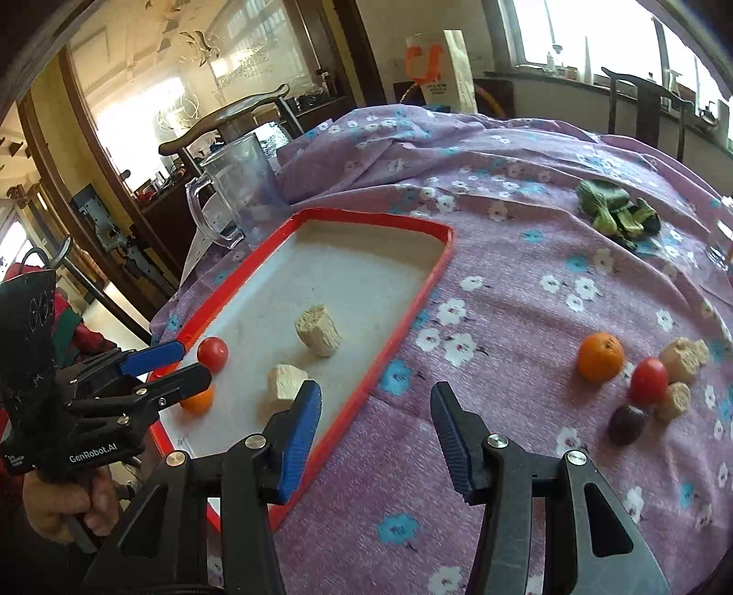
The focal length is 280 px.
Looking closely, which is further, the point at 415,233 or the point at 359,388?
the point at 415,233

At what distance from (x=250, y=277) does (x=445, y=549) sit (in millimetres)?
318

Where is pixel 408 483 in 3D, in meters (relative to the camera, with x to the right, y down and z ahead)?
(0.022, 0.102, 0.148)

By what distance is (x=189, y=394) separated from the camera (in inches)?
5.67

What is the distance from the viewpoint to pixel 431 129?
16.00 inches

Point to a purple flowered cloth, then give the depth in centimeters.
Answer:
[504,283], 22.3 centimeters

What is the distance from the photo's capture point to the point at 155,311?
41.30 inches

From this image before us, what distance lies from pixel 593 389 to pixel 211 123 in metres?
0.91

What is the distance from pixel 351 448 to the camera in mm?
172

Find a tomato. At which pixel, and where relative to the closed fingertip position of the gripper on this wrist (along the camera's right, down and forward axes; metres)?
(213, 352), offset (-0.146, -0.002, 0.098)

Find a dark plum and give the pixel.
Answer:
(626, 423)

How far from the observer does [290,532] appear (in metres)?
0.14

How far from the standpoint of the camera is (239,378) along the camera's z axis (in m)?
0.23

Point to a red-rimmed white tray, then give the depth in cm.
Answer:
(412, 316), 20.1 cm

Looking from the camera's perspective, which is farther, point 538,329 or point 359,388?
point 538,329

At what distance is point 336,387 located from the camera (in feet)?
0.66

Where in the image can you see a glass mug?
(234, 192)

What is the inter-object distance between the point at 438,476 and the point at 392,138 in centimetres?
43.0

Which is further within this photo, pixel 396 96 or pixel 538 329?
pixel 396 96

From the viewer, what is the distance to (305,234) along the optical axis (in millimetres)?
338

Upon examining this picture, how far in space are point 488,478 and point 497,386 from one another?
12.4 centimetres

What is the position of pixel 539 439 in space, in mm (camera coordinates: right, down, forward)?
(104, 77, 141)
